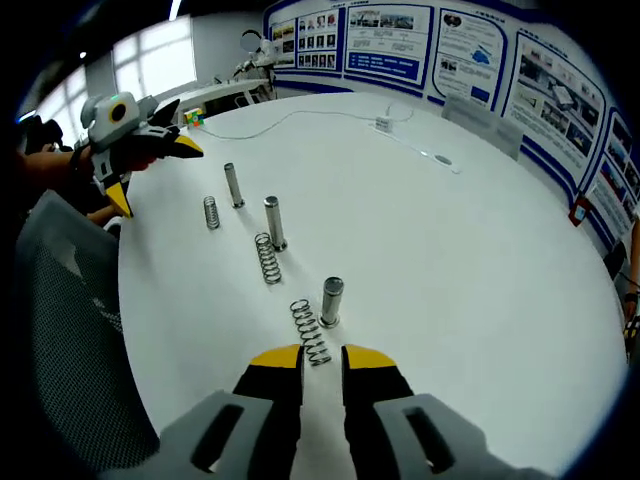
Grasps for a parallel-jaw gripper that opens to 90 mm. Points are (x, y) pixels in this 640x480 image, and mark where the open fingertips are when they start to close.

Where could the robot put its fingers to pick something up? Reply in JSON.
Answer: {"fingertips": [[257, 243], [285, 210]]}

